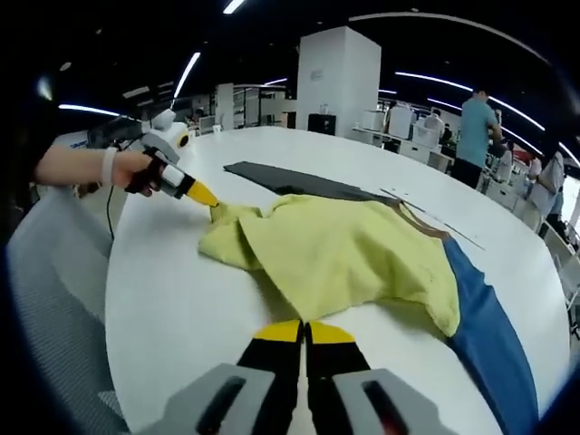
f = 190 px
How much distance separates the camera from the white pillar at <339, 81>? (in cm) about 203.2 cm
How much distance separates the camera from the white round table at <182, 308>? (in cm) about 15.2 cm
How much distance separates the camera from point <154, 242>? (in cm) about 22.7 cm
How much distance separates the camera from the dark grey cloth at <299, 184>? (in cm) about 40.7 cm
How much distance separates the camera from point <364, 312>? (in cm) about 16.5 cm
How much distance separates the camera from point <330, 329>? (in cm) about 9.2 cm
